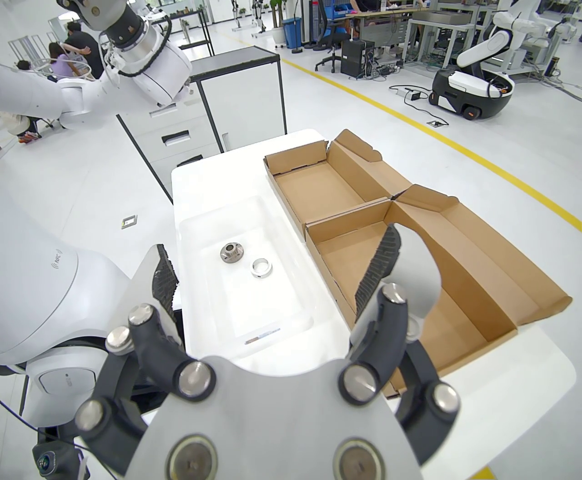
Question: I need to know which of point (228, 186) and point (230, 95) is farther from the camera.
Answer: Point (230, 95).

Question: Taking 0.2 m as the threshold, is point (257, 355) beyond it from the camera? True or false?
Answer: True.

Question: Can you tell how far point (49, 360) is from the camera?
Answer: 0.34 m.

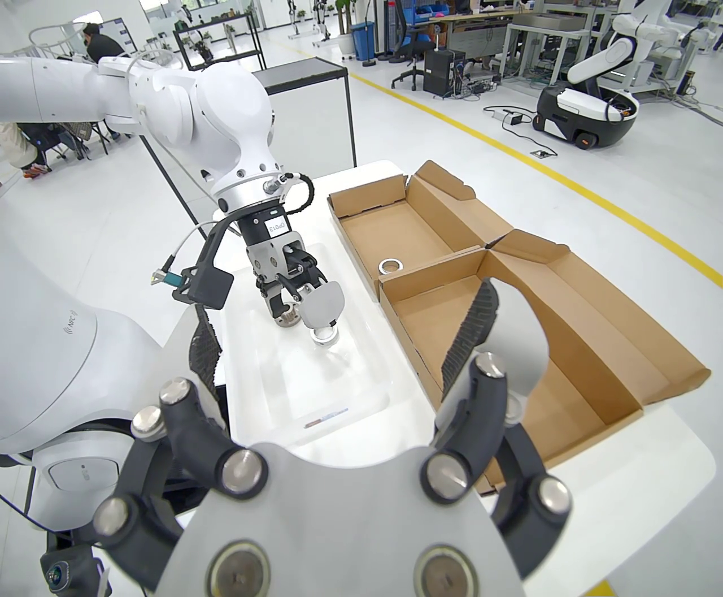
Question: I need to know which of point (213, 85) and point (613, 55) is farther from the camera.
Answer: Point (613, 55).

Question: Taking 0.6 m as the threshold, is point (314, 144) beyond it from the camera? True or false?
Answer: True.

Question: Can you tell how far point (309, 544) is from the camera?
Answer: 0.05 m.

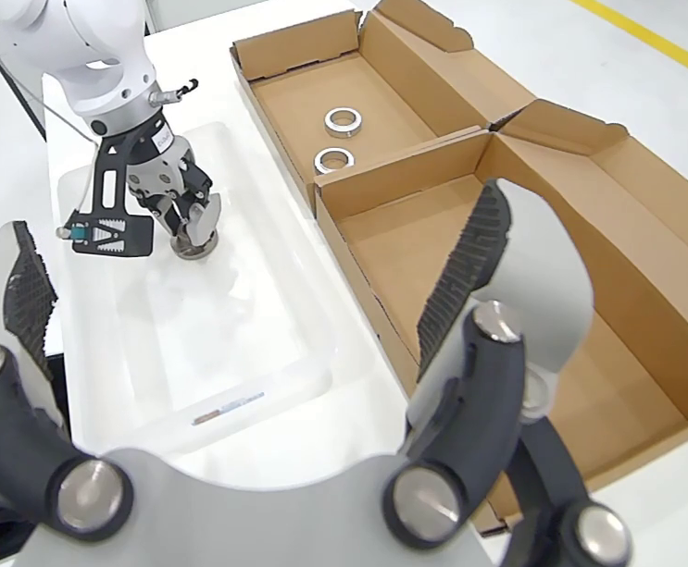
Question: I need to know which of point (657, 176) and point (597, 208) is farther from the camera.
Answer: Point (657, 176).

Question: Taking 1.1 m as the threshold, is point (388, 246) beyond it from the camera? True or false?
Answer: False.

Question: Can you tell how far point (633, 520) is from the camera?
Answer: 0.40 m.

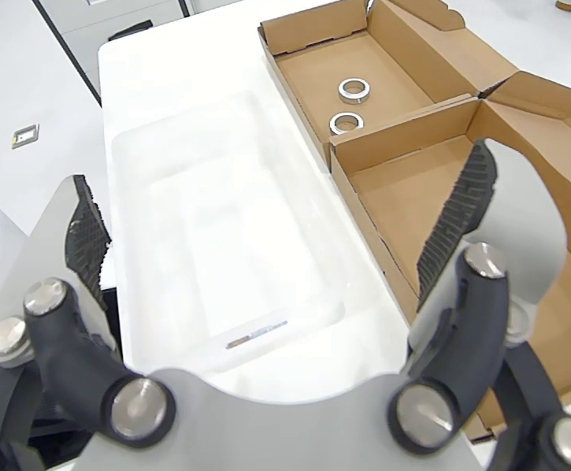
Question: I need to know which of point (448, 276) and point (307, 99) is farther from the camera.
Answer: Point (307, 99).

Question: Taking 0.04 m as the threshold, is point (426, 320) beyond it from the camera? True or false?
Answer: True.

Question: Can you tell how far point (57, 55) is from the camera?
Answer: 1.92 m.

